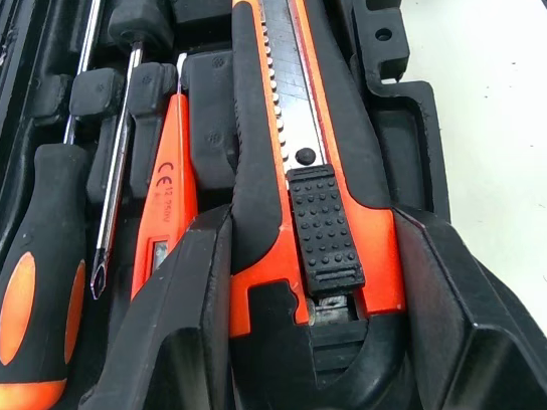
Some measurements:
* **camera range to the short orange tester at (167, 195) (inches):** 5
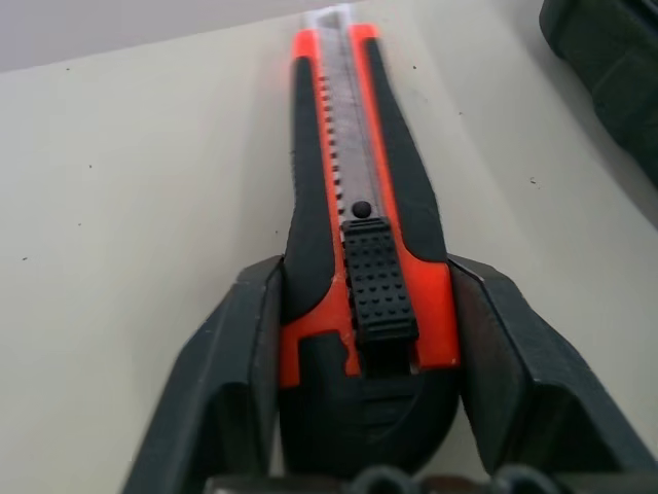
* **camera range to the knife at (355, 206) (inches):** 4
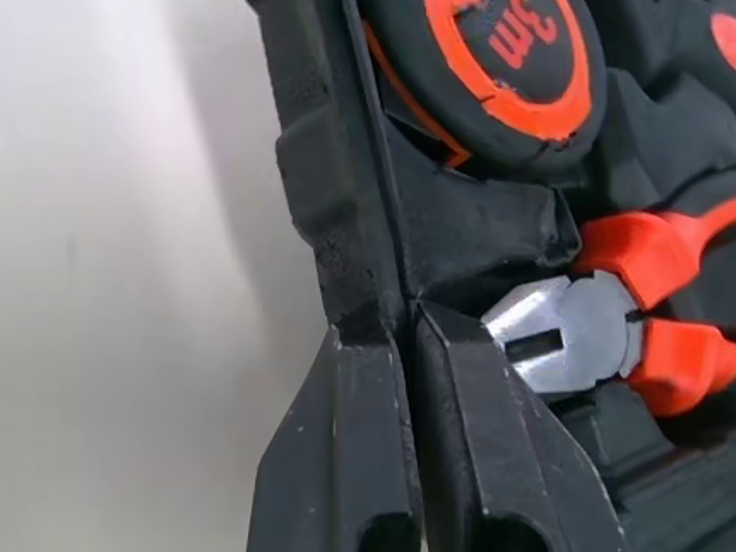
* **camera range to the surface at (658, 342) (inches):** 5
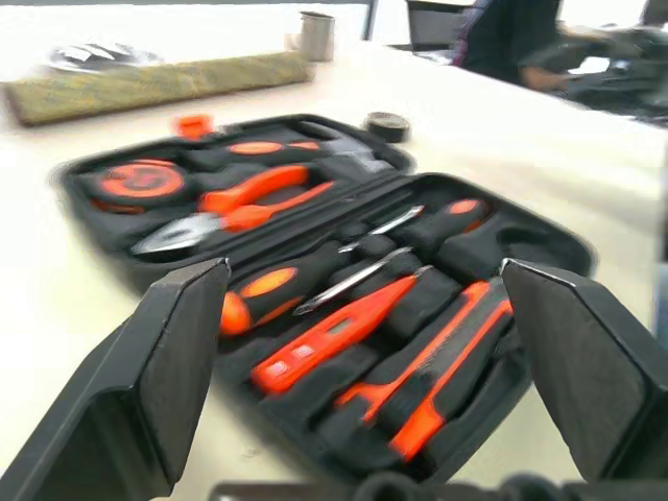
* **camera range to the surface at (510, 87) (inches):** 30
